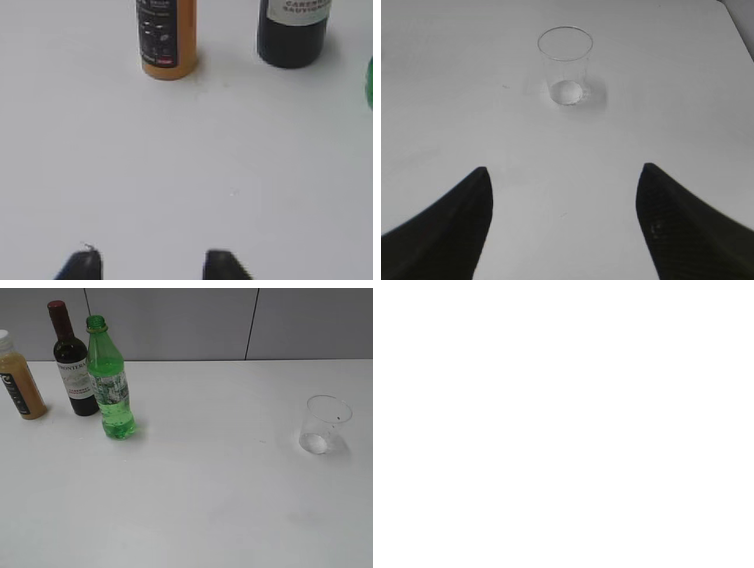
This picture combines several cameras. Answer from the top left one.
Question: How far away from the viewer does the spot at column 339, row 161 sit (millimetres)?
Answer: About 467 millimetres.

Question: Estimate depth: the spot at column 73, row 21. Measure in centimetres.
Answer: About 59.7 centimetres.

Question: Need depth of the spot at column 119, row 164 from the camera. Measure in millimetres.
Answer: About 462 millimetres.

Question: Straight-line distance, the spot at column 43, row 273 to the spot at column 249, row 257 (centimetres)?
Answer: About 14.2 centimetres.

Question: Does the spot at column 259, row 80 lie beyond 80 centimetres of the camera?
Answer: No.

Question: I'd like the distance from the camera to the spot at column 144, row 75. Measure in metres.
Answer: About 0.538 metres.

